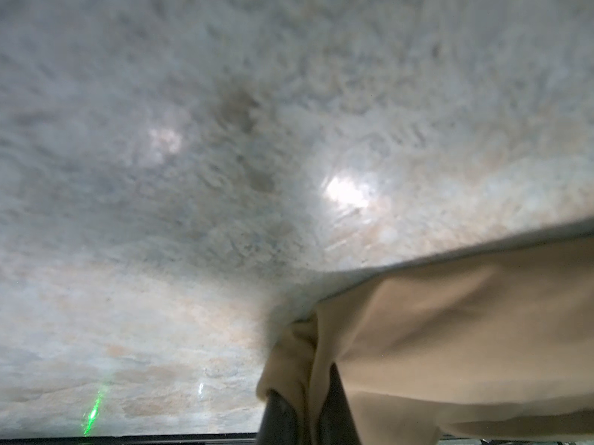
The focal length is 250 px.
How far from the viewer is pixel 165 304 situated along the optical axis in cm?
7.6

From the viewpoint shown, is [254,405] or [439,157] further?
[254,405]

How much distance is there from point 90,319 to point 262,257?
0.061 m

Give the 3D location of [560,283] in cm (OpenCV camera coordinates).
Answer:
(7.0, 1.5, 6.5)

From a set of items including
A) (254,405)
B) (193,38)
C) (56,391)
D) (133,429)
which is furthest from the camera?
(133,429)

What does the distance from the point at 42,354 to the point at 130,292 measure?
0.060 m

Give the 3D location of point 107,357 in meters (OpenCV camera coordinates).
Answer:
(-0.074, 0.049, 0.099)

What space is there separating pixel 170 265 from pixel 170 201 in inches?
0.79

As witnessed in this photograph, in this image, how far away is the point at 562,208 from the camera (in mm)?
56

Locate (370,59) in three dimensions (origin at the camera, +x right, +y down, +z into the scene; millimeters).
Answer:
(11, -22, 37)

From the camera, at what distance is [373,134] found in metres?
0.044

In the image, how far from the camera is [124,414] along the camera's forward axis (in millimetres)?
160

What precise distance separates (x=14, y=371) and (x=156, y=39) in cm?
14.1

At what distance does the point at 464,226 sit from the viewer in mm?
58

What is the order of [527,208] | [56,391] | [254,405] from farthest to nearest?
[254,405]
[56,391]
[527,208]

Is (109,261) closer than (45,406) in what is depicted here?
Yes

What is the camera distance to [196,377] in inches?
4.73

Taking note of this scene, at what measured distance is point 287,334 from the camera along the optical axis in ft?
0.284

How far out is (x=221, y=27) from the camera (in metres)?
0.033

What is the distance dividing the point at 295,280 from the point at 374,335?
0.033m

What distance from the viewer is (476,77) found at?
3.9 centimetres

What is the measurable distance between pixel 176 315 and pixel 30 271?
36 millimetres

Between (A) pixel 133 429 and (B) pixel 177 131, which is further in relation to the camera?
(A) pixel 133 429
